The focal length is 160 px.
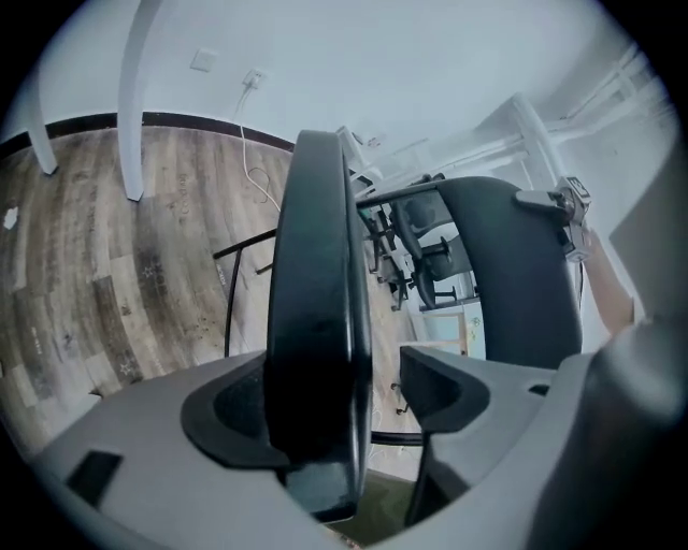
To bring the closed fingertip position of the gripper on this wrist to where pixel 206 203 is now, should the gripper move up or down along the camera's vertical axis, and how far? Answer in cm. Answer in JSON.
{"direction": "up", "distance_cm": 35.8}

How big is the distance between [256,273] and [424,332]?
264.5 centimetres

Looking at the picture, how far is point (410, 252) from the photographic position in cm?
123.1

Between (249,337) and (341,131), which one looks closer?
(249,337)

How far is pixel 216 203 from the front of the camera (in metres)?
0.592

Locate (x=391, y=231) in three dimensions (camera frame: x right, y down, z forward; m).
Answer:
(0.428, -0.361, 1.353)

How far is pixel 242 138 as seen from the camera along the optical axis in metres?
0.725

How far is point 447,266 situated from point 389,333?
1.026m

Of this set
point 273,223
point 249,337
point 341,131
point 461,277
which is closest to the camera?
point 249,337

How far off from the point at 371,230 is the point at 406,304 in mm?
1333

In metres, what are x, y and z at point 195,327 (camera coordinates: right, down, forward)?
(-0.528, 0.195, 0.447)

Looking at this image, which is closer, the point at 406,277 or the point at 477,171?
the point at 477,171

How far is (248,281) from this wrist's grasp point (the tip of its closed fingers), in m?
0.696

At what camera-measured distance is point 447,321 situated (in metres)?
2.261

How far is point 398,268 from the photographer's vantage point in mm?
2045

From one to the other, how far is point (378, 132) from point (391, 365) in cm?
225.4

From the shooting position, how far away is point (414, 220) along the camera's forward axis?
1554 mm

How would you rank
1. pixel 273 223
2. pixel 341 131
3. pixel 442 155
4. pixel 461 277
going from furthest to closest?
pixel 461 277 > pixel 442 155 > pixel 341 131 > pixel 273 223

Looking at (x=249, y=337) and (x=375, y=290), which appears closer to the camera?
(x=249, y=337)

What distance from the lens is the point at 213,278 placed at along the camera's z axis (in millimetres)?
541

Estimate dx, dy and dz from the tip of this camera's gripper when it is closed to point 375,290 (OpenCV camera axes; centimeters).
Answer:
(32.8, 12.6, 151.0)

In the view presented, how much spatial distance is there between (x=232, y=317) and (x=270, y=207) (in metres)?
0.602

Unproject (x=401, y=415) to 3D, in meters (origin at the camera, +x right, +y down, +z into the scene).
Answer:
(0.693, 1.679, 1.485)

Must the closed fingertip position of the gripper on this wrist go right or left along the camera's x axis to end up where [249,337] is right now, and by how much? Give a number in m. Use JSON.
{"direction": "left", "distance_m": 0.403}

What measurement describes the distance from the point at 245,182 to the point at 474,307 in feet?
9.257

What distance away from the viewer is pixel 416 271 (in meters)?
1.474

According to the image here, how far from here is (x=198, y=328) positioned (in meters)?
0.455
